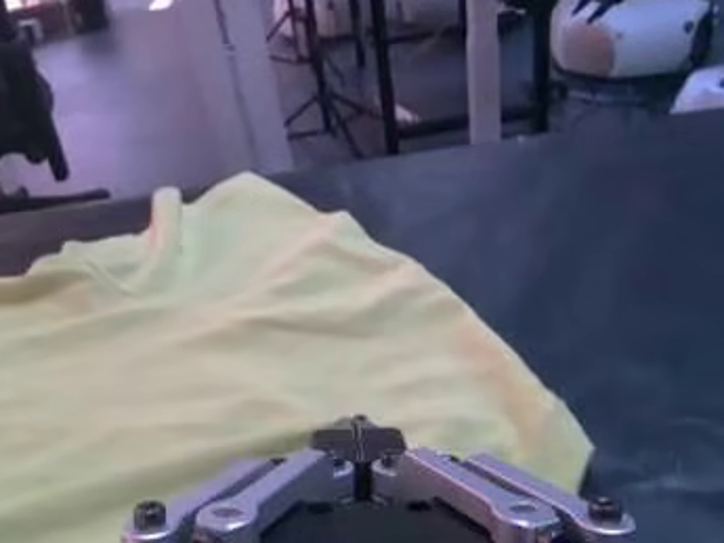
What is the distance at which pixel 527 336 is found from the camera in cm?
31.3

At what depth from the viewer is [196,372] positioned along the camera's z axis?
0.316 meters

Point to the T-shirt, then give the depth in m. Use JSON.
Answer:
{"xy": [68, 401], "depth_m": 0.311}

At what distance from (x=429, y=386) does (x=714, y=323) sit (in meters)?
0.128

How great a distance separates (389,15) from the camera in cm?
341.7

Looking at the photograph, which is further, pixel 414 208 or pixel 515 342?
pixel 414 208

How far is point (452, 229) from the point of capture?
395 mm

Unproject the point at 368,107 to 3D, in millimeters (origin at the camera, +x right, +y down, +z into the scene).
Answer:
(19, -592, 2514)

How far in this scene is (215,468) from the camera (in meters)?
0.269

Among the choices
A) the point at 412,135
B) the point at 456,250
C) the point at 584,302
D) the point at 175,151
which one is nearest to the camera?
the point at 584,302

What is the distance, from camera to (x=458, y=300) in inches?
13.08

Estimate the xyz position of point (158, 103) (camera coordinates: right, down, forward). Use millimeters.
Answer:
(-941, -773, 3138)

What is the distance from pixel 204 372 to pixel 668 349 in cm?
20.2

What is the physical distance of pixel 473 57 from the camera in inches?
52.49

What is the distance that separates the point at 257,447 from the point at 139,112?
3.078 m

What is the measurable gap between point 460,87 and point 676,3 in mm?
782

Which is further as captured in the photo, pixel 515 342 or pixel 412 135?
pixel 412 135

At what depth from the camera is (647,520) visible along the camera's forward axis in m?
0.232
